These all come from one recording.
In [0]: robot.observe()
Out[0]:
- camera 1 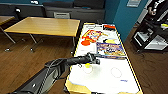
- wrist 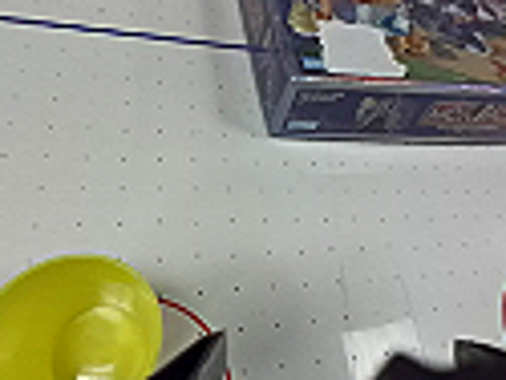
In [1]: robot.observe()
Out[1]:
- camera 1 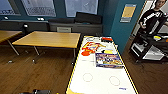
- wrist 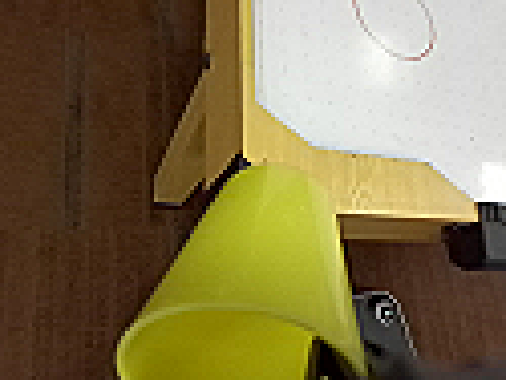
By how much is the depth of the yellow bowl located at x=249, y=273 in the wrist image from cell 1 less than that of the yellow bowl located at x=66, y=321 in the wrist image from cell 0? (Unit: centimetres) 10.2 centimetres
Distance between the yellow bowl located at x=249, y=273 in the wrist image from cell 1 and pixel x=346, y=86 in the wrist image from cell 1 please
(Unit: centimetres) 31.9 centimetres
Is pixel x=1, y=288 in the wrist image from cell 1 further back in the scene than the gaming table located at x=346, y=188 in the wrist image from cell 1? yes
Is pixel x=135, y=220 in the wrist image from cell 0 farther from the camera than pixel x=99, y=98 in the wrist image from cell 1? no
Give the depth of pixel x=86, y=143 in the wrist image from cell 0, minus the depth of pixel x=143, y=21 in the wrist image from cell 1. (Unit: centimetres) -92.3 centimetres
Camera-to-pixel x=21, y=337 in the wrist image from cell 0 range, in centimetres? 17.9 centimetres
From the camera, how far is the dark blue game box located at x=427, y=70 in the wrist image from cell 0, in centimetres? 29.2 centimetres
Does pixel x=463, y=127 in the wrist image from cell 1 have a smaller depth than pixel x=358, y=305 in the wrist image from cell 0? no
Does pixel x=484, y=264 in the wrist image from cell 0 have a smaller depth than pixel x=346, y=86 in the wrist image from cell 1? yes
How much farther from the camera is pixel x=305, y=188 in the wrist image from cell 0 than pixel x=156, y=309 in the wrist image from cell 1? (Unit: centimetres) 18.7 centimetres
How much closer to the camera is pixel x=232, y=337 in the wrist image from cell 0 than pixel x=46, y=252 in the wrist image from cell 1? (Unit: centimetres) 70.5 centimetres
